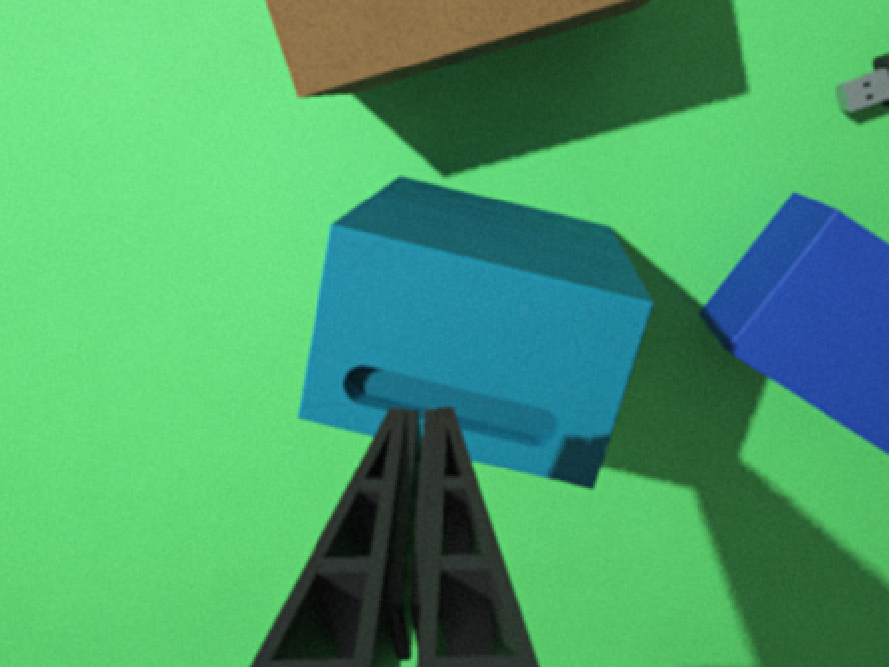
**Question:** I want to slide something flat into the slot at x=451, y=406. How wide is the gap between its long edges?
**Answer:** 9 mm

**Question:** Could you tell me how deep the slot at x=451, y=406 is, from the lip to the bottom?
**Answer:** 6 mm

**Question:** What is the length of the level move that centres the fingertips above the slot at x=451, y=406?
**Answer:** 15 mm

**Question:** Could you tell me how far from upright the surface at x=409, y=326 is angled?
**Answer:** 90°

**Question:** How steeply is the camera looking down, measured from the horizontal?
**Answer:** 68°

